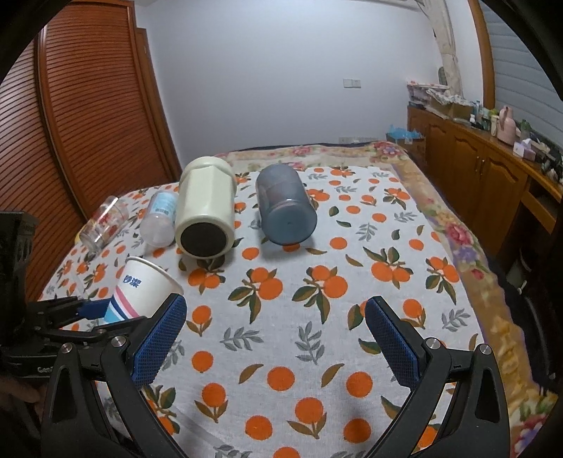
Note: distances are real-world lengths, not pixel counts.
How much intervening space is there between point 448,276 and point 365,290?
0.341ft

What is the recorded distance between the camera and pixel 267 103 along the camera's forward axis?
5.994 ft

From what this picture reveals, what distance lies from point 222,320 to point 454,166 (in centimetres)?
169.2

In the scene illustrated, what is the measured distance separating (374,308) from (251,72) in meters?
2.21

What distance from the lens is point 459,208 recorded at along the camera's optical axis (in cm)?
110.9

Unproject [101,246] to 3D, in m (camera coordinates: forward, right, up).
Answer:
(0.304, -0.320, -0.023)

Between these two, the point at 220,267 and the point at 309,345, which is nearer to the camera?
the point at 309,345

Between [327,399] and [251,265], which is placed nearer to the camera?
[327,399]

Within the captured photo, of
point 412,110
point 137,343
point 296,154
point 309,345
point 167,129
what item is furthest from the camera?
point 167,129

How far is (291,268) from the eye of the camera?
0.23 meters

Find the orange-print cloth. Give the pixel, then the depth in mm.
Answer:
[317, 275], 217 mm

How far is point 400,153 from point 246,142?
61.03 inches

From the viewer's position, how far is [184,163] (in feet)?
7.54

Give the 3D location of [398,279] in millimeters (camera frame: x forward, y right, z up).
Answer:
(194, 126, -47)

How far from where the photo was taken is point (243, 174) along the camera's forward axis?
44.2 cm

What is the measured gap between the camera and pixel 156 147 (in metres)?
1.16

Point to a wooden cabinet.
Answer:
[486, 183]

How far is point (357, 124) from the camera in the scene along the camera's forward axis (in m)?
1.87

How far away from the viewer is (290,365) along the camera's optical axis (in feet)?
0.49
